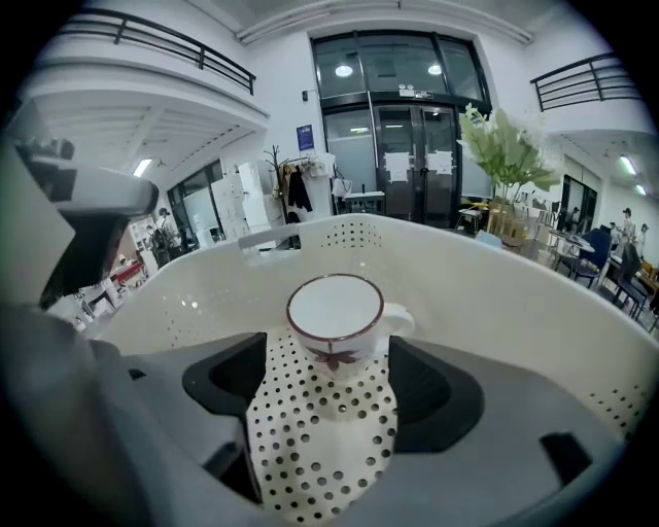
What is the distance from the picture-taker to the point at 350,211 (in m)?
3.160

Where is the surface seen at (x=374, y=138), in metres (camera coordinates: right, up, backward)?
(0.825, 2.258, -2.356)

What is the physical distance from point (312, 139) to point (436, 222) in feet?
9.510

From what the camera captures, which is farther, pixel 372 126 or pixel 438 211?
pixel 438 211

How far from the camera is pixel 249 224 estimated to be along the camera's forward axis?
2.837 metres

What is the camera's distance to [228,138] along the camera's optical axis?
8.200 ft

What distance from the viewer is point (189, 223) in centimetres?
417.8

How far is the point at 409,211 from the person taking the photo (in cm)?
284.7

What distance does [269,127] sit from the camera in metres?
2.360

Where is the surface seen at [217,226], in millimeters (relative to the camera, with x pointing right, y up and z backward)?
(-3306, 1028, -3992)

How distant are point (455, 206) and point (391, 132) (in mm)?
1912

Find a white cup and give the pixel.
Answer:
(335, 314)

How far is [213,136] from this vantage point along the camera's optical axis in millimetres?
2391

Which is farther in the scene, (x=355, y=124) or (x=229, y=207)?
(x=229, y=207)

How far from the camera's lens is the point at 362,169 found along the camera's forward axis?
2.705m

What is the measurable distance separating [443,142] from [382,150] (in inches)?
47.68

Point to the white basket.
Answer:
(515, 300)

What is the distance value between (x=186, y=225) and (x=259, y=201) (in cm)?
397.7
